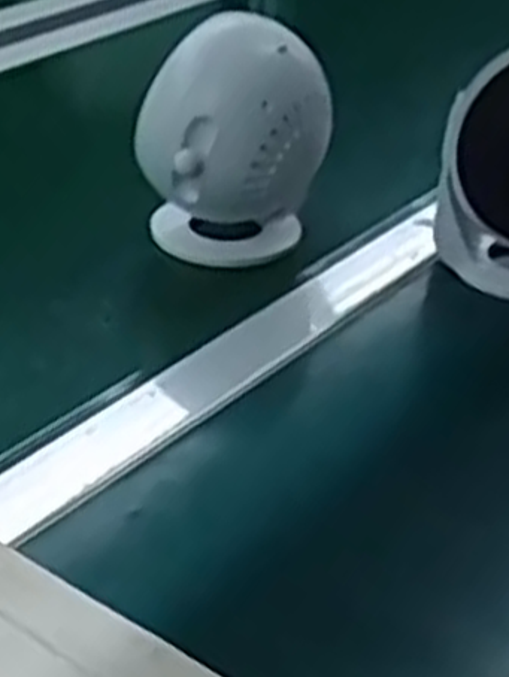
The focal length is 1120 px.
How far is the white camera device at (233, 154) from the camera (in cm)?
67.7
